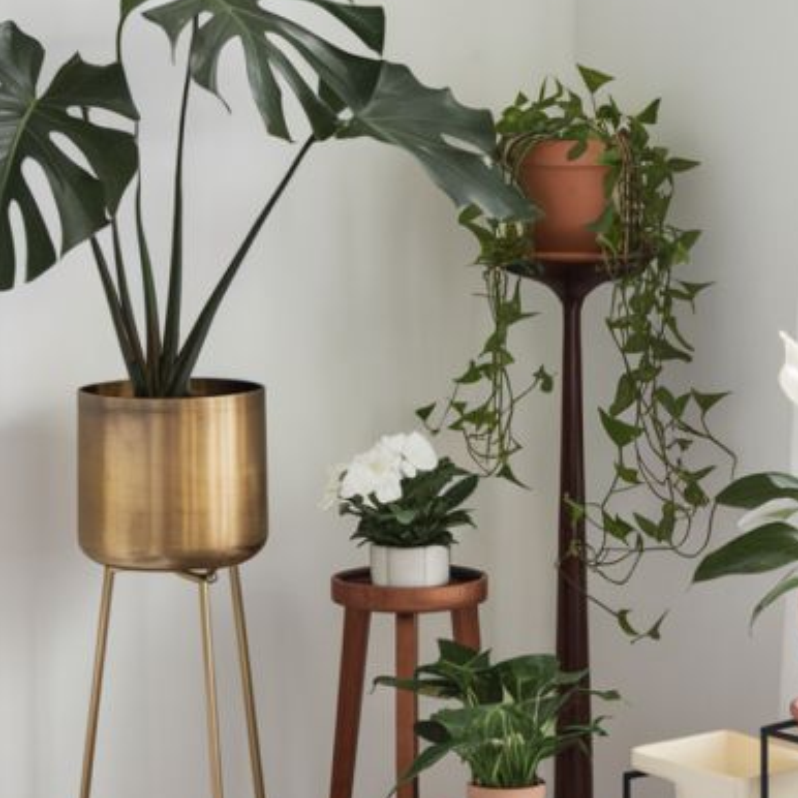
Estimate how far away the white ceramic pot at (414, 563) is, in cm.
293.8
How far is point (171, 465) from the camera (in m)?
2.672
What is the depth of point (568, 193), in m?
2.984
